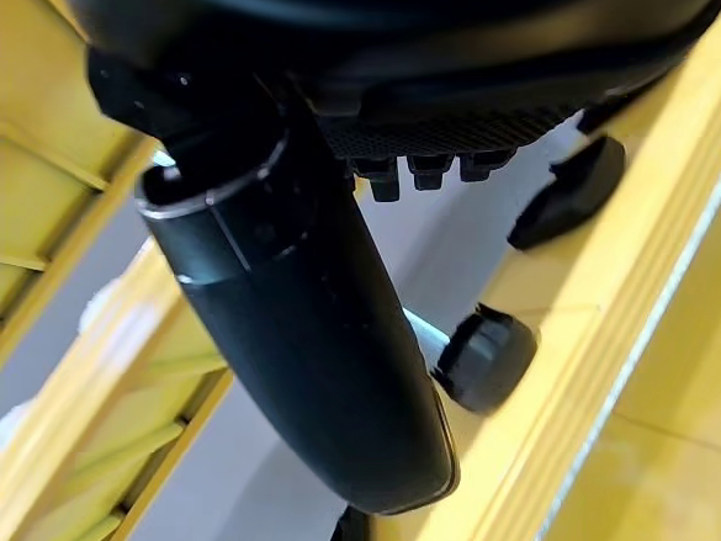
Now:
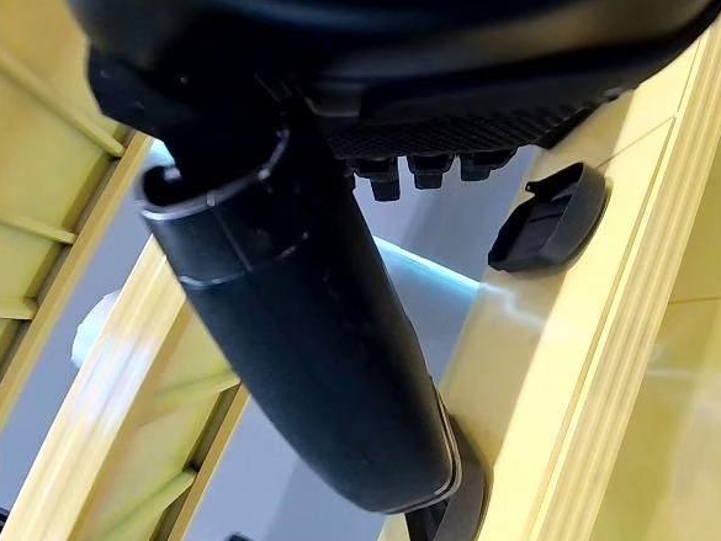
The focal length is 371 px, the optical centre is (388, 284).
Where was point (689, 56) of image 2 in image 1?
[648, 232]
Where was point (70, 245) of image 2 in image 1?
[37, 273]
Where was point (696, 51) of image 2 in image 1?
[656, 230]
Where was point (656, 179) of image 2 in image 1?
[583, 364]
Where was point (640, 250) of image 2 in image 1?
[550, 439]
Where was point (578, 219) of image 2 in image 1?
[510, 372]
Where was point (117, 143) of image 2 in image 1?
[96, 179]
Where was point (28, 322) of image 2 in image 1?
out of view
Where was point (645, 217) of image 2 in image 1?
[563, 403]
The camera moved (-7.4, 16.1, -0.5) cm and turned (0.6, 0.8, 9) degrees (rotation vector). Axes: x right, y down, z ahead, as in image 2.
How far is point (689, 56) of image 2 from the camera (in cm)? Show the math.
In image 1: (648, 232)
Lens distortion: small
Without the rotation = (648, 232) rotated by (-0.6, -0.8, -9) degrees = (629, 197)
Parallax in y = 197 - 56 = 141 px
Pixels from centre = 197 - 284 = -87 px
Depth = (focal length * move down - pixels from centre * move ahead) / parallax = (371 * 16.1 - (-87) * (-0.5)) / 141 = (5973.1 - 43.5) / 141 = 5929.6 / 141 = 42.1 cm
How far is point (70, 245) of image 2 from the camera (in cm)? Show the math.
In image 1: (37, 273)
Lens distortion: small
Without the rotation = (37, 273) rotated by (-0.6, -0.8, -9) degrees = (30, 333)
Parallax in y = 333 - 245 = 88 px
Pixels from centre = 333 - 284 = 49 px
Depth = (focal length * move down - pixels from centre * move ahead) / parallax = (371 * 16.1 - 49 * (-0.5)) / 88 = (5973.1 - (-24.5)) / 88 = 5997.6 / 88 = 68.2 cm
